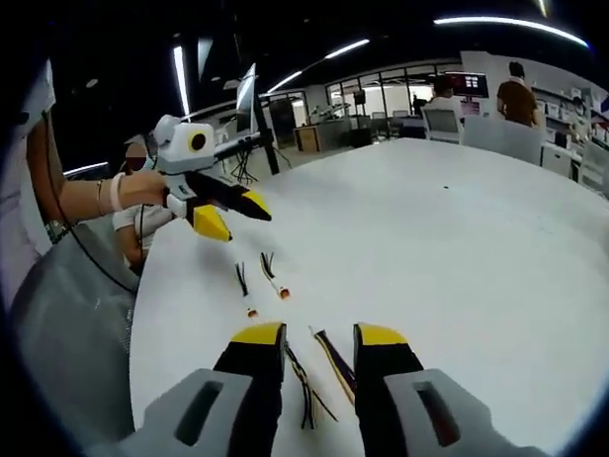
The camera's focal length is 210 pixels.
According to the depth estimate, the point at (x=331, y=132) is 4.58 m from the camera.
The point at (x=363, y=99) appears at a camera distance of 3.92 m.
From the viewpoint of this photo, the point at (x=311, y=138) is 4.64 m away.
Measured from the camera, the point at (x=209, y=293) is 0.23 m away.
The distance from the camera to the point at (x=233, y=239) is 0.34 m.
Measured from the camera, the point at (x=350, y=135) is 4.54 m away.
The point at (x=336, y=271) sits 0.22 m from the camera.
